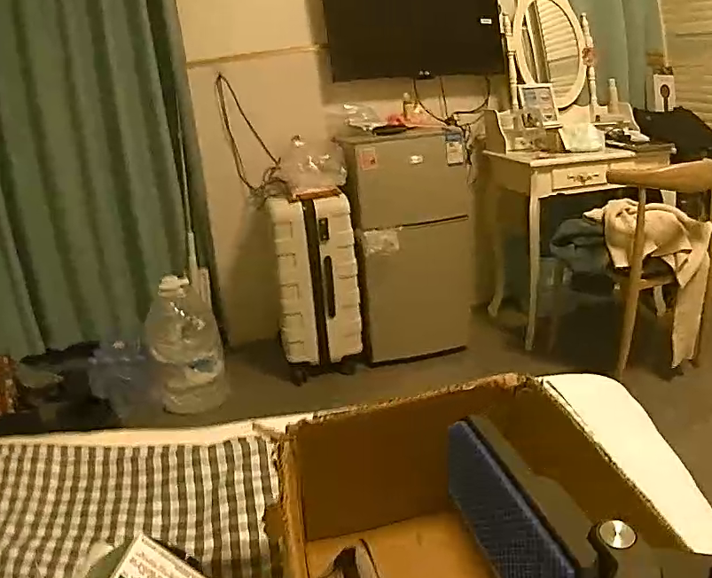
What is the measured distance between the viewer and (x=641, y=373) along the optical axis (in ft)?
5.485

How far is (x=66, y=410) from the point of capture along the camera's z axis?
1.628m

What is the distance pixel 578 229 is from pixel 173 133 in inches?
58.86

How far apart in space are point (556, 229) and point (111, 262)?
1.709m

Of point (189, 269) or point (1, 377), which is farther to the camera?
point (189, 269)

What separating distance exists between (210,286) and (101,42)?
1.070 metres

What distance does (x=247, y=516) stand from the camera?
49.7cm

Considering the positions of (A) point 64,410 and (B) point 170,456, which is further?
(A) point 64,410

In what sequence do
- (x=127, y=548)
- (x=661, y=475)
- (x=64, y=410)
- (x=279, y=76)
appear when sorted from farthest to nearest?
(x=279, y=76)
(x=64, y=410)
(x=661, y=475)
(x=127, y=548)

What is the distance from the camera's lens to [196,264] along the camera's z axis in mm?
2094

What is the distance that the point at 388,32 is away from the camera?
1.890 m

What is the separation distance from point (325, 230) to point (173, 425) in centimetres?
79.2

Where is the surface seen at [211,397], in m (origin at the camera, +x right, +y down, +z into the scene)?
(-0.462, 0.360, 1.727)

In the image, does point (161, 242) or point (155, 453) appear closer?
point (155, 453)

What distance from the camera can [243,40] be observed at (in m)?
1.868

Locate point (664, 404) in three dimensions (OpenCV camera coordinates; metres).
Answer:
(0.996, 0.365, 1.507)

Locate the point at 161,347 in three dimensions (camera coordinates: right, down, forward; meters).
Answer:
(-0.601, 0.190, 1.632)

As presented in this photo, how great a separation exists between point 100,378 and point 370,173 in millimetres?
1117

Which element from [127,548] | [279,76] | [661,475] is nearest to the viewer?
[127,548]

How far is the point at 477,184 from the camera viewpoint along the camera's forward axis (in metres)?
2.142

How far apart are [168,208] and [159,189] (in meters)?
0.085

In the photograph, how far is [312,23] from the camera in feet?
6.192

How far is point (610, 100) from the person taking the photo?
6.895ft
